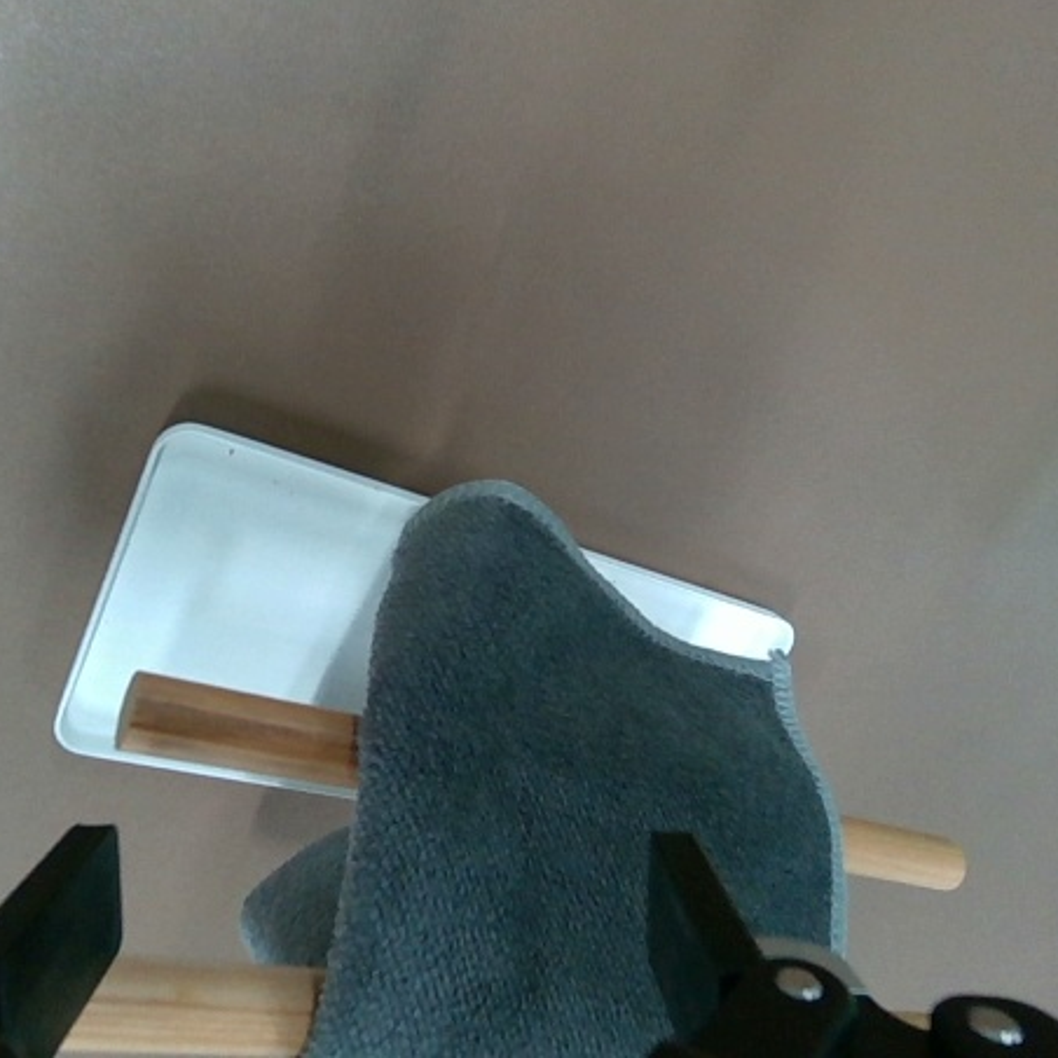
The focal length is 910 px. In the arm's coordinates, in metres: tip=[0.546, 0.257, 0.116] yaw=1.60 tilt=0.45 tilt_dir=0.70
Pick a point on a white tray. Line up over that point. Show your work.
White tray: pixel (246, 572)
Spot straight below the gripper: (381, 827)
Error right in the image ~ -0.014 m
Error up in the image ~ -0.006 m, ignoring height (the point only appears above the landing spot because of the viewpoint)
Image right, in the arm's axes = (cos(yaw), sin(yaw)) = (cos(1.60), sin(1.60)) = (-0.029, 1.000)
Image up, in the arm's axes = (-sin(yaw), cos(yaw)) = (-1.000, -0.029)
Move = error right * image right + error up * image up = -0.014 * (-0.029, 1.000) + (-0.006) * (-1.000, -0.029) = (0.006, -0.014) m
Goal = tip + move = (0.546, 0.257) + (0.006, -0.014) = (0.552, 0.243) m
Distance to move = sqrt(0.006**2 + (-0.014)**2) = 0.015 m
Lined up before moving (within 0.02 m)? 0.015 < 0.02, so yes
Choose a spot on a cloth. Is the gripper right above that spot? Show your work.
Cloth: pixel (544, 731)
Spot straight below the gripper: (381, 827)
Error right in the image ~ 0.040 m
Error up in the image ~ -0.001 m
Image right, in the arm's axes = (cos(yaw), sin(yaw)) = (cos(1.60), sin(1.60)) = (-0.029, 1.000)
Image up, in the arm's axes = (-sin(yaw), cos(yaw)) = (-1.000, -0.029)
Move = error right * image right + error up * image up = 0.040 * (-0.029, 1.000) + (-0.001) * (-1.000, -0.029) = (0.000, 0.040) m
Goal = tip + move = (0.546, 0.257) + (0.000, 0.040) = (0.546, 0.297) m
Distance to move = sqrt(0.000**2 + 0.040**2) = 0.040 m
Lined up (within 0.02 m)? 0.040 >= 0.02, so no
